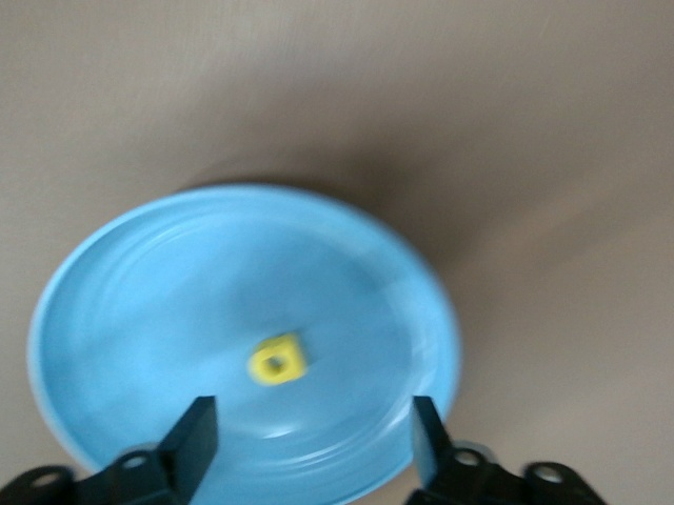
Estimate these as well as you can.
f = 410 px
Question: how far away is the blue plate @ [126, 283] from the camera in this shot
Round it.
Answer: Somewhere near 7 inches.

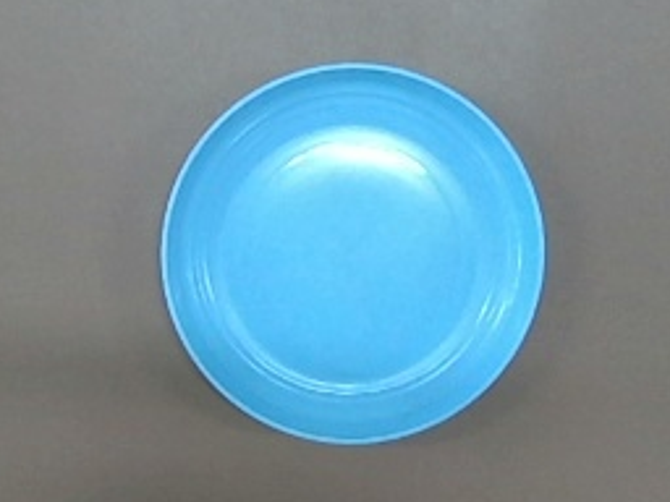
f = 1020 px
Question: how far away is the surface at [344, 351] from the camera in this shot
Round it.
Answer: Somewhere near 21 inches.

